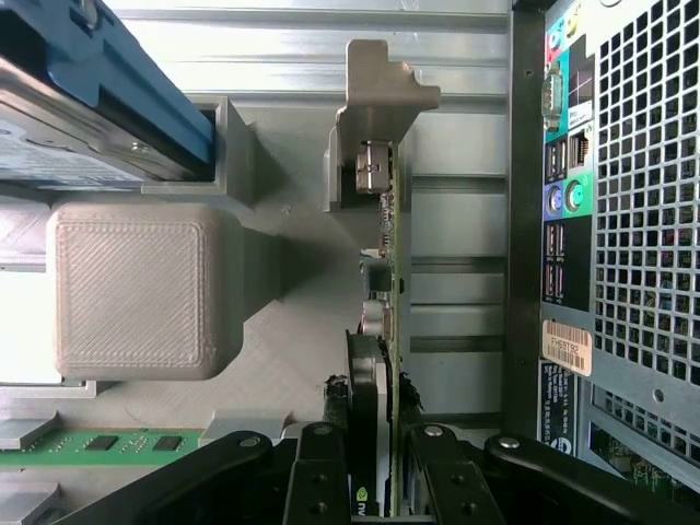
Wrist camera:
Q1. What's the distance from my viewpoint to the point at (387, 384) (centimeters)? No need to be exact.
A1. 13 centimeters

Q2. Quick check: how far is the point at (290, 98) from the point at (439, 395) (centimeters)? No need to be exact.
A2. 17 centimeters

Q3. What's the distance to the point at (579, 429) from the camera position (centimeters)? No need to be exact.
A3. 20 centimeters

